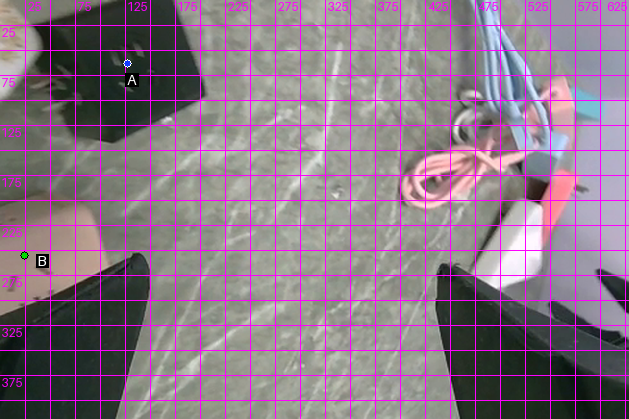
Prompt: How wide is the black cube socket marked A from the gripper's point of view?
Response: approximately 7.8 centimetres

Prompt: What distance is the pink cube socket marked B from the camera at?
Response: approximately 22.1 centimetres

